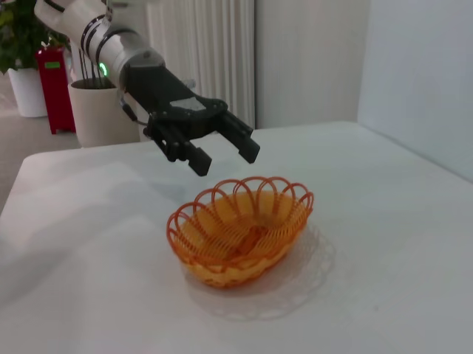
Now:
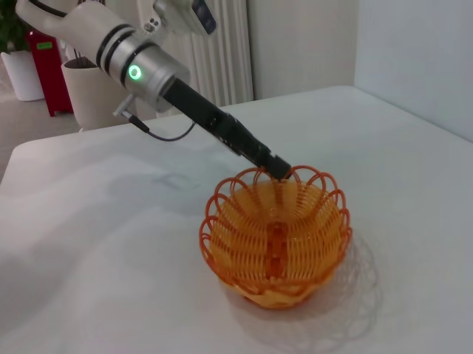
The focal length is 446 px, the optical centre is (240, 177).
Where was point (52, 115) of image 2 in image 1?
[53, 133]
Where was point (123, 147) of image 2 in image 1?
[125, 163]
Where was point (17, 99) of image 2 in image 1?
[19, 115]
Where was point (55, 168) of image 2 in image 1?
[58, 179]
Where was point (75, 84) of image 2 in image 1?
[80, 104]
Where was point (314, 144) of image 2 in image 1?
[311, 171]
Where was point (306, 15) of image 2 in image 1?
[309, 51]
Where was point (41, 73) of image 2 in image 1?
[47, 91]
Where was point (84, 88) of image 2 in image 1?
[88, 108]
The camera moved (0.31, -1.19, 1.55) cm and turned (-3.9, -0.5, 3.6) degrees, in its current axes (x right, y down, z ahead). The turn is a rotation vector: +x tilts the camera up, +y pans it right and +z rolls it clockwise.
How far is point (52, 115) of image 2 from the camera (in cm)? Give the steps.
Match in image 1: (53, 133)
Lens distortion: small
With the camera's turn undone = (53, 133) rotated by (3.9, 0.5, -3.6) degrees = (53, 114)
Shift in x = 53 − 52 = 1 px, too small to triangulate
Depth ≈ 294.2 cm
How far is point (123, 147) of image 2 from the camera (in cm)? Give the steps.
Match in image 1: (125, 163)
Lens distortion: small
With the camera's turn undone = (125, 163) rotated by (3.9, 0.5, -3.6) degrees = (127, 140)
Shift in y = 140 − 147 = -7 px, too small to triangulate
Depth ≈ 66.3 cm
